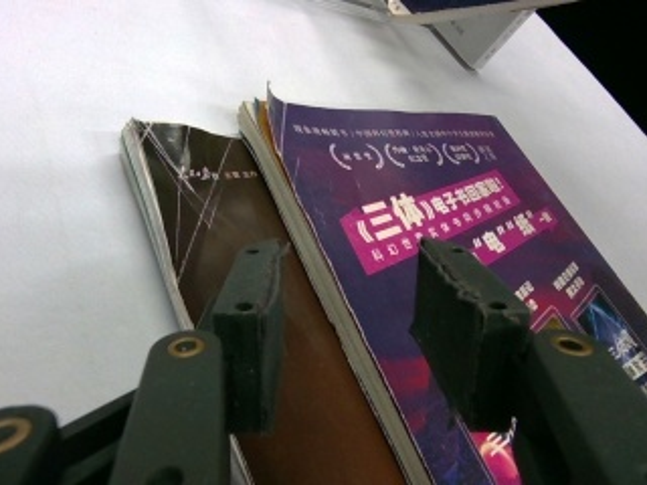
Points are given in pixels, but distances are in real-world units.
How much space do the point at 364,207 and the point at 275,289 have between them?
3.78 inches

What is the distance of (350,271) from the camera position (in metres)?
0.151

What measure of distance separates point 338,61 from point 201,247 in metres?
0.171

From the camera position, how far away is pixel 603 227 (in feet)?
1.002

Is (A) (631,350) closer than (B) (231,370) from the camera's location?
No

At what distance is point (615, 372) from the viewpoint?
62 millimetres

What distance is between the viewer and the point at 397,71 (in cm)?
28.8

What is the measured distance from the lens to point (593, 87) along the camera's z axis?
495 millimetres

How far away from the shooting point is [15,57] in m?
0.155

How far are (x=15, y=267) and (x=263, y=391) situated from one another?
87 millimetres

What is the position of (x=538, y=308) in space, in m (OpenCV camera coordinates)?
(0.095, 0.029, 0.195)

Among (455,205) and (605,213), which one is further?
(605,213)

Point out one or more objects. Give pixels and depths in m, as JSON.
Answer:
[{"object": "purple top cover", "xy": [453, 192], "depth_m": 0.214}, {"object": "dark cover", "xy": [213, 203], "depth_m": 0.152}]

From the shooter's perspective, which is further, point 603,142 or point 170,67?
point 603,142

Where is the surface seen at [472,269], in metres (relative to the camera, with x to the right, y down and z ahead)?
(0.029, 0.005, 0.087)

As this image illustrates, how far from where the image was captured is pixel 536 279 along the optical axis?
0.207 meters

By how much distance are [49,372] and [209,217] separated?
0.065m

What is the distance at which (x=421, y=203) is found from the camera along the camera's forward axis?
196 millimetres
